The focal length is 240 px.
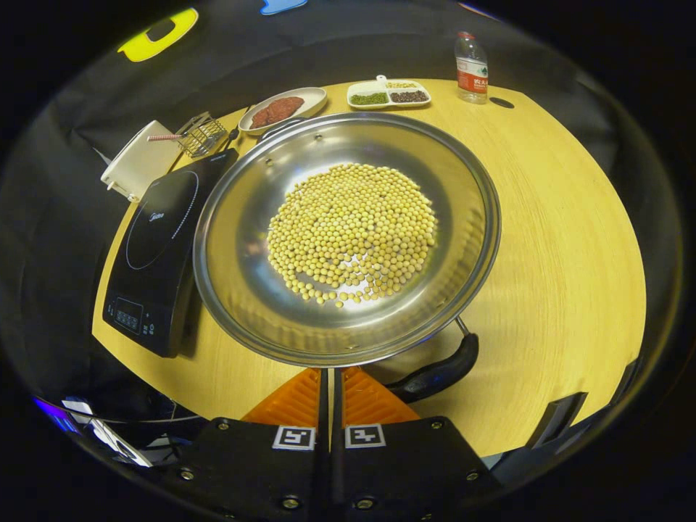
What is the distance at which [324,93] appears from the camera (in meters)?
0.372

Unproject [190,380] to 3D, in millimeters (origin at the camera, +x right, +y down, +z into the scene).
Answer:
(-200, 175, 210)

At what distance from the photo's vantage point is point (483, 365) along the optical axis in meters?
0.167

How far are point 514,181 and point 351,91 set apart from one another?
1.257ft

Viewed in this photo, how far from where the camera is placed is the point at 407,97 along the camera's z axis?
33.1 centimetres

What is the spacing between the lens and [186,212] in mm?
256

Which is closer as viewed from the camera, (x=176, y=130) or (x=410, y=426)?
(x=410, y=426)

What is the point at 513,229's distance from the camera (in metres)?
0.212

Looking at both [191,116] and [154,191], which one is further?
[191,116]

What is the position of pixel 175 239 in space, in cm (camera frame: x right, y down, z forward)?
(-22.4, -3.4, 24.1)

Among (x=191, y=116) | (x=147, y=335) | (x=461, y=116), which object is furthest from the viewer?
(x=191, y=116)

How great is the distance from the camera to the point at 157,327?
0.641 feet

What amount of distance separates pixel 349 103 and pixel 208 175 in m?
0.297

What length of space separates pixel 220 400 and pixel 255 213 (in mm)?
253

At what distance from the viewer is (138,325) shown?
0.201 metres

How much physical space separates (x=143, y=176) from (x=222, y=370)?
0.521 metres

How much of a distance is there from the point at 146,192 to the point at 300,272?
42.4 cm

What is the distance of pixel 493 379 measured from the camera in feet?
0.520

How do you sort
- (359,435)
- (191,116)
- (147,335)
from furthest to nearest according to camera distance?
(191,116), (147,335), (359,435)

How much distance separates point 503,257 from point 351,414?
8.53 inches

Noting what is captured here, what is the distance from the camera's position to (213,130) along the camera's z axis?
14.88 inches

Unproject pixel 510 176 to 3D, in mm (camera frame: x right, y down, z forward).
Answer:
(220, -129, 237)

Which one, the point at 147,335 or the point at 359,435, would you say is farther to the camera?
the point at 147,335
